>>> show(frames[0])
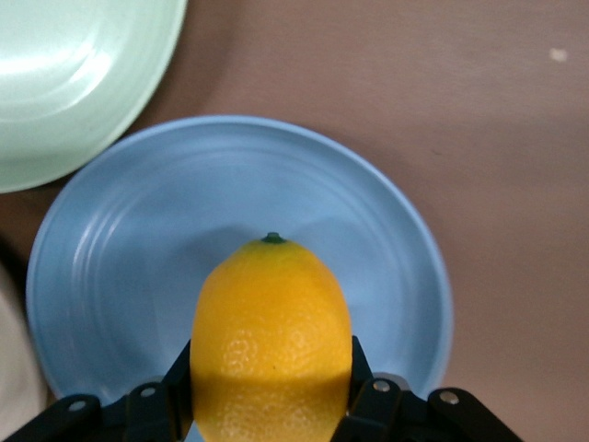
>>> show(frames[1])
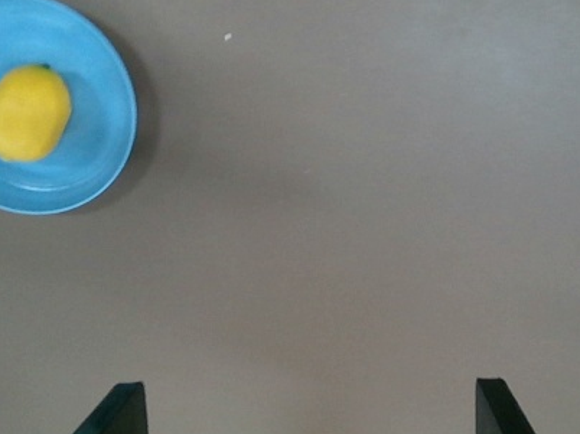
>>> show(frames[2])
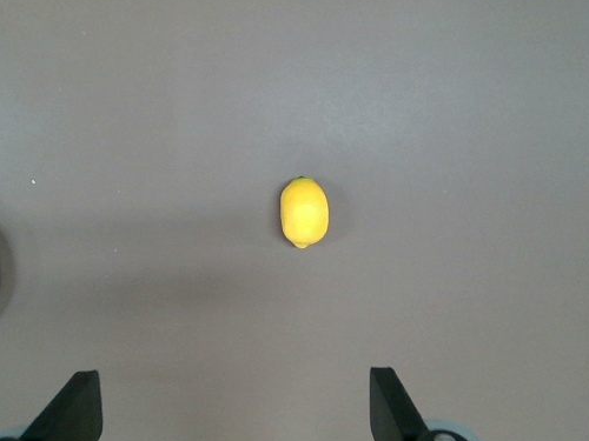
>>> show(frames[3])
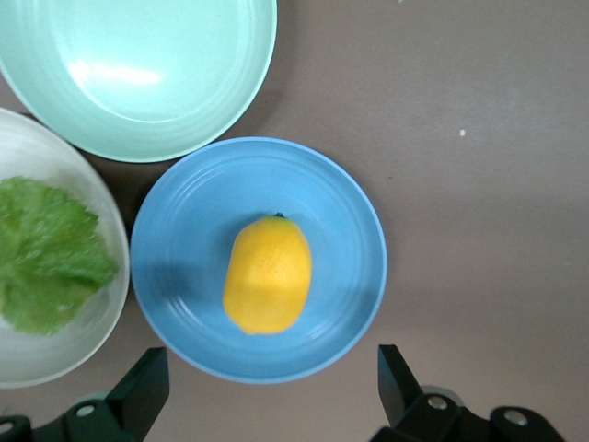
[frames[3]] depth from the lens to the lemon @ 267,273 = 23.7 cm
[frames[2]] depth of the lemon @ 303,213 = 55.5 cm
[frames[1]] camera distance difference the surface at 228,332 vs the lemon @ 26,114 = 11.8 cm
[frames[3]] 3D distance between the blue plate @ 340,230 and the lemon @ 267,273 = 7.1 cm
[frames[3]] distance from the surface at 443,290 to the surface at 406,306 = 3.4 cm
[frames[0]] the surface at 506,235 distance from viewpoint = 17.9 cm
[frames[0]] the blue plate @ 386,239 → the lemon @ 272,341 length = 8.0 cm
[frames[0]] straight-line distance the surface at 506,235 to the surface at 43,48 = 23.3 cm
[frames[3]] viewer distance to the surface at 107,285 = 27.1 cm
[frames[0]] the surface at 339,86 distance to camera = 16.1 cm
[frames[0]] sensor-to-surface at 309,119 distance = 16.5 cm
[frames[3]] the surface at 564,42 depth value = 25.8 cm
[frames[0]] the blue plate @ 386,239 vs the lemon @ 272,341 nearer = The lemon
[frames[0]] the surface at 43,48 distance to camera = 15.4 cm
